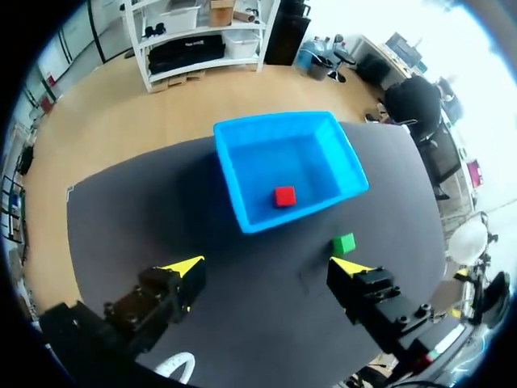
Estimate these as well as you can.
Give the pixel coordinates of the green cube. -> 344,242
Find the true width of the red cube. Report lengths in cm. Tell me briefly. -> The width of the red cube is 3.5 centimeters.
